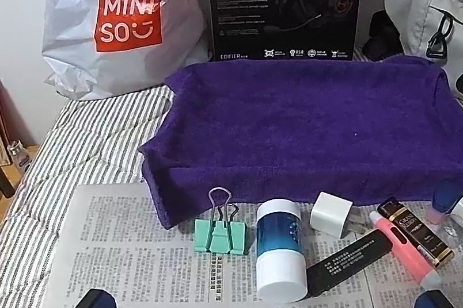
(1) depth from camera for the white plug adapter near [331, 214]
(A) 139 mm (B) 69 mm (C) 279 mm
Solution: C
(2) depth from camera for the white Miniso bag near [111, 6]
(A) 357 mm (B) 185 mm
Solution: A
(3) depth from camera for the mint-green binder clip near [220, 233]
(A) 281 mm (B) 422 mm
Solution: A
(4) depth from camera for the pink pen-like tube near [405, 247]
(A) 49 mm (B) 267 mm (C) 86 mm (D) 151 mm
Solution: B
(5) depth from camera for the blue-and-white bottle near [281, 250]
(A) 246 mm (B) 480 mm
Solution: A
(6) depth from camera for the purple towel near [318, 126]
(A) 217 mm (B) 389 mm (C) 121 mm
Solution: B
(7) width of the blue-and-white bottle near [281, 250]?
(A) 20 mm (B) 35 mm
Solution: B
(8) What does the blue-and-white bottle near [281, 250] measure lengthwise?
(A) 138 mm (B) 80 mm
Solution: B
